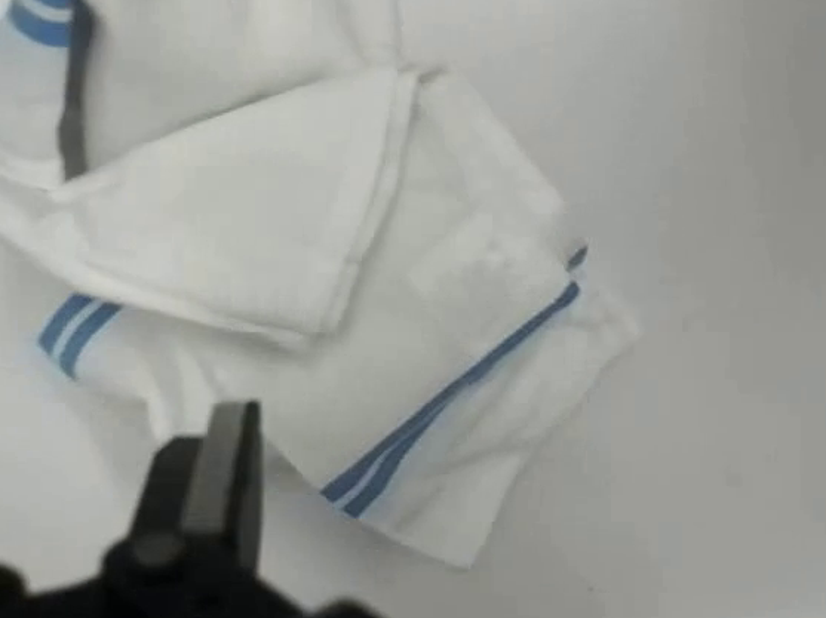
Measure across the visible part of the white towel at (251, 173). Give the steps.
True span: about 30.8 cm
Edge pixels: (15, 1), (571, 406)
Span in the image = sqrt((571 - 15)^2 + (406 - 1)^2) = 688 px
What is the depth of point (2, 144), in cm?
42.2
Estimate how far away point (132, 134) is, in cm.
42.2
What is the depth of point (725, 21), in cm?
46.9
